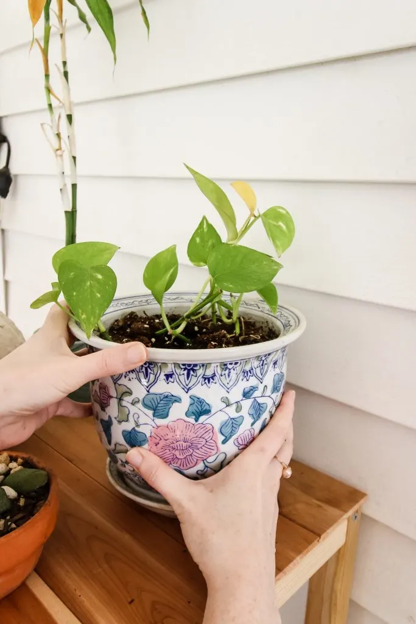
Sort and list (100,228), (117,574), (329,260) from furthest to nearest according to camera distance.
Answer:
1. (100,228)
2. (329,260)
3. (117,574)

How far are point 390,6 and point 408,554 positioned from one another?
779mm

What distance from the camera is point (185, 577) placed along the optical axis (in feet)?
1.89

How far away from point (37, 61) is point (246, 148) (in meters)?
0.77

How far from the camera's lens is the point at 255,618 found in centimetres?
48

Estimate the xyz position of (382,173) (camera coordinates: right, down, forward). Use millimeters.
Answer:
(233, -185, 620)

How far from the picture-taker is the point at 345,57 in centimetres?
62

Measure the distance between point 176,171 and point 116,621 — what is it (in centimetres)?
73

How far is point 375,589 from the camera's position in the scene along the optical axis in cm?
79

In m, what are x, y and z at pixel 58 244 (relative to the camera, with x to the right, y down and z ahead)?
(-0.43, -0.19, 1.33)

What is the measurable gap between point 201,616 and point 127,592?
0.31 ft

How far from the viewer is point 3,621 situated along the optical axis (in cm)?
52

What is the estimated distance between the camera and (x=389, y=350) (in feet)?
2.22

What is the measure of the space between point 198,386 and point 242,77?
0.52 meters

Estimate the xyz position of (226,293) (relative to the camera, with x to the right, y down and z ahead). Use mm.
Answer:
(30, -31, 762)

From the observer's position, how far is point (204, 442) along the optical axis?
562 millimetres

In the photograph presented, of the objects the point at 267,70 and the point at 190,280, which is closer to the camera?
the point at 267,70

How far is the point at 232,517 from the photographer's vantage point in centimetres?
53

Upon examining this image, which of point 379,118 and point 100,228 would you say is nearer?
point 379,118

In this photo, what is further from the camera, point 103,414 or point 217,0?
point 217,0

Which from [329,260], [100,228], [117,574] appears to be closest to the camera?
[117,574]

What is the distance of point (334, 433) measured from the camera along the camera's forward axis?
2.56 ft

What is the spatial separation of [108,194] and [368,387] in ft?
2.42
